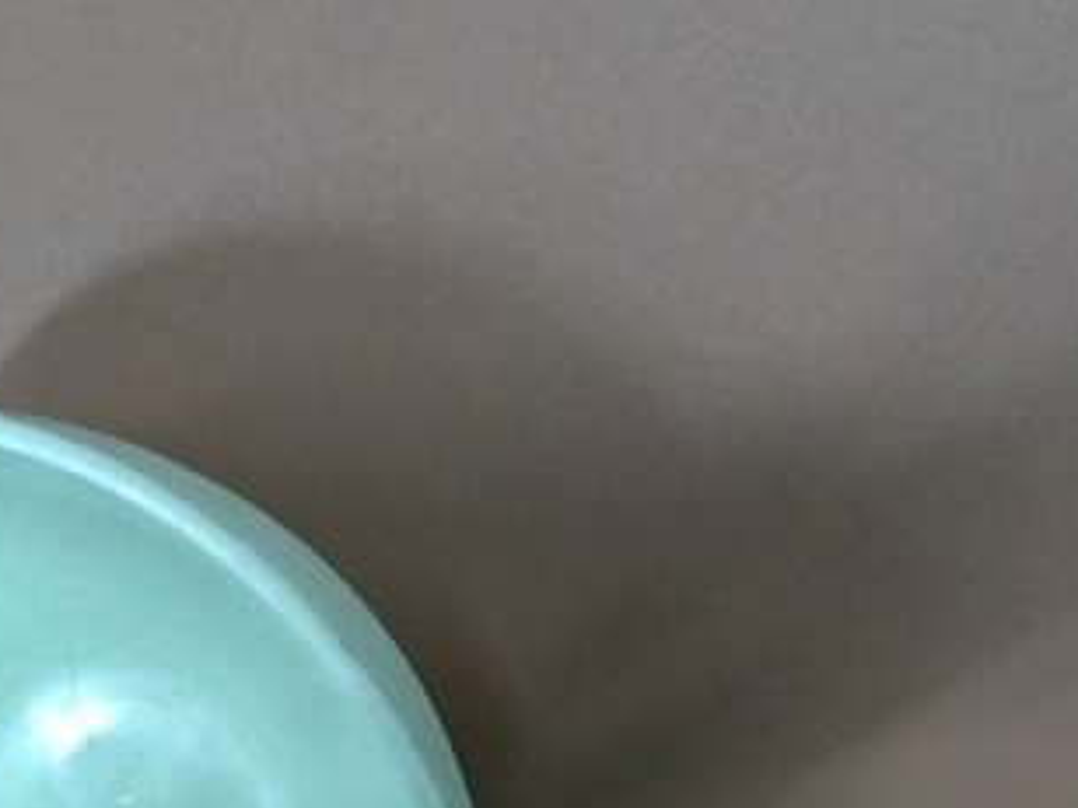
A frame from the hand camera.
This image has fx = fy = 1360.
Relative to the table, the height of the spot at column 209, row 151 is 0.000 m.
